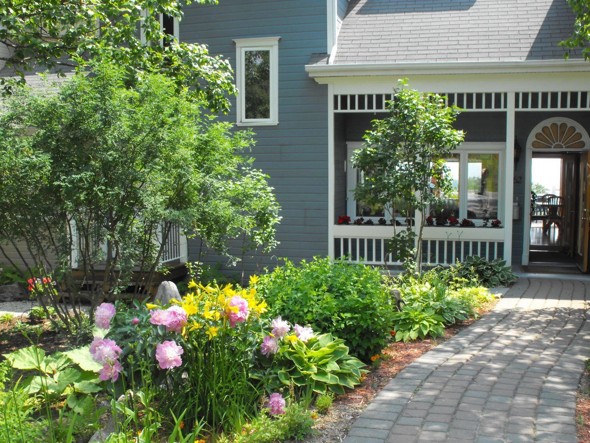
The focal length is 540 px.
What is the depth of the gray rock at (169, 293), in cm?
526.6
